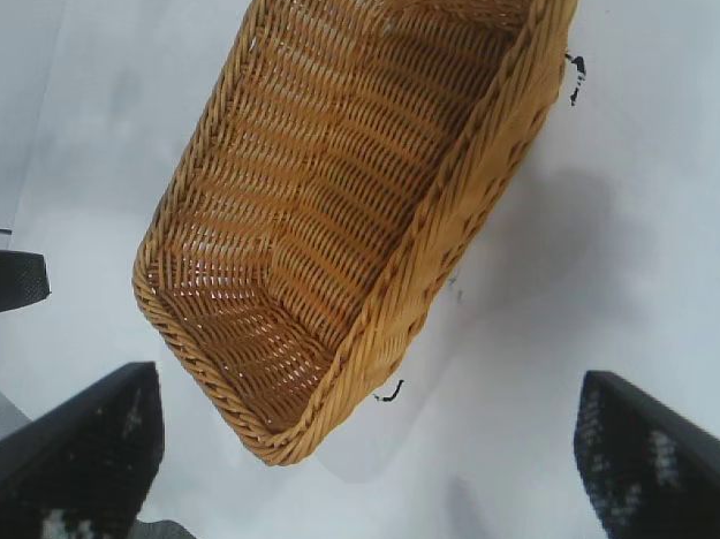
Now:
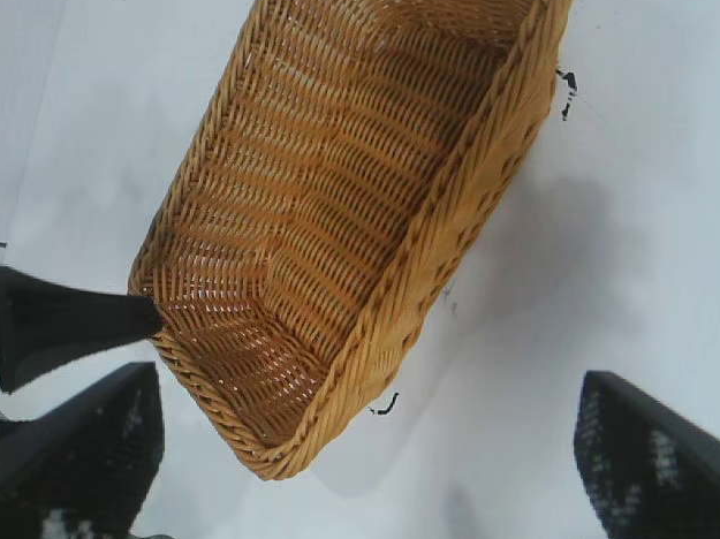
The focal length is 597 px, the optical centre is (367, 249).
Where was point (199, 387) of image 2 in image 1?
[204, 373]
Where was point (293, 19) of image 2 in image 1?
[298, 2]
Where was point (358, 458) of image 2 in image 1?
[363, 445]
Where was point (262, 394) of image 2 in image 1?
[267, 380]
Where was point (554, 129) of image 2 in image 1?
[562, 114]
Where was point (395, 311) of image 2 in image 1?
[401, 298]
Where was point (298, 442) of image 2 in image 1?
[304, 428]
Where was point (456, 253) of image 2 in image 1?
[462, 240]
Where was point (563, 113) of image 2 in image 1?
[572, 98]
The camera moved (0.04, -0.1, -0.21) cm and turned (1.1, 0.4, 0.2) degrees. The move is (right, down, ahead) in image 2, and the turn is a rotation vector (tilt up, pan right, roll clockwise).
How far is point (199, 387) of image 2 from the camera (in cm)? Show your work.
Match in image 1: (204, 373)
Lens distortion: small
Corrected for the turn = (204, 373) rotated by (-1.1, -0.4, -0.2) degrees = (199, 386)
Disparity in y = 386 - 387 = -1 px, too small to triangulate
Depth by eye: about 33.3 cm
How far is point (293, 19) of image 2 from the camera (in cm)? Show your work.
Match in image 1: (298, 2)
Lens distortion: small
Corrected for the turn = (298, 2) rotated by (-1.1, -0.4, -0.2) degrees = (293, 15)
Disparity in y = 15 - 19 = -4 px, too small to triangulate
Depth by eye: about 35.9 cm
